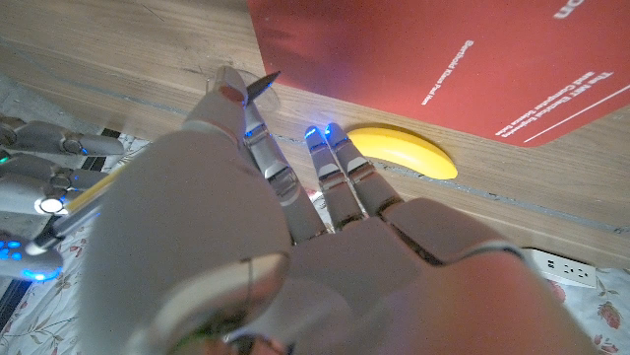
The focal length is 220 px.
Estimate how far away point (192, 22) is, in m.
0.22
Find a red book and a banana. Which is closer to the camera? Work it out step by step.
Red book: at (444, 59), depth ~ 13.7 cm
Banana: at (404, 151), depth ~ 26.4 cm
Compare the depths: 13.7 < 26.4
Answer: red book
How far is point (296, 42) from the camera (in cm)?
15.8
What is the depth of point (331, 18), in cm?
13.5
